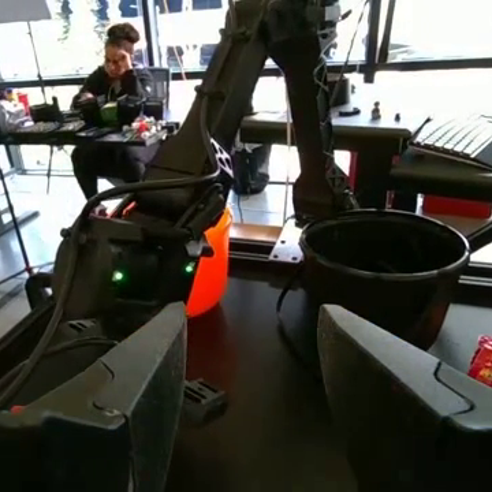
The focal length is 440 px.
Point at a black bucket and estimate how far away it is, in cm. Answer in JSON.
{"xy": [387, 257], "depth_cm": 57.5}
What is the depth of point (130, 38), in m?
2.40
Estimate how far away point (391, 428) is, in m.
0.07
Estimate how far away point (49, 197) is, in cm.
358.1
